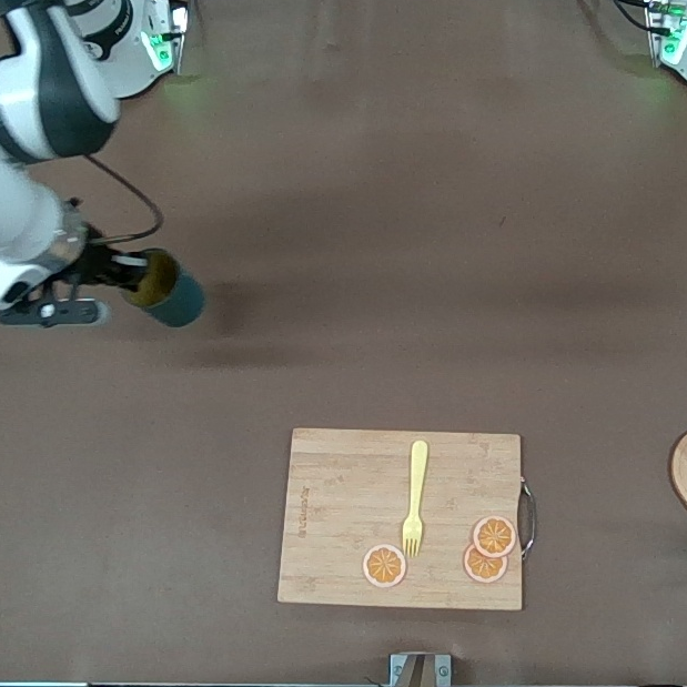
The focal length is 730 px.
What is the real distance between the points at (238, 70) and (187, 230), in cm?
32.4
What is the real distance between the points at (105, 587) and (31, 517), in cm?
15.4
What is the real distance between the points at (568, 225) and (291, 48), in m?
0.598
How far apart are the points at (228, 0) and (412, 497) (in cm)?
97.6
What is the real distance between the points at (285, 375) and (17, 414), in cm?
40.6
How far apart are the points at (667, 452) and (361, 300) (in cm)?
51.1
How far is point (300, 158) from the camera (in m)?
1.246
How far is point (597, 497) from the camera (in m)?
1.037
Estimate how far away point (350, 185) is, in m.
1.224
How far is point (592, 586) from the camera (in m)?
0.996
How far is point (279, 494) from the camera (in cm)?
104.9
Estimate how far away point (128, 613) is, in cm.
99.4
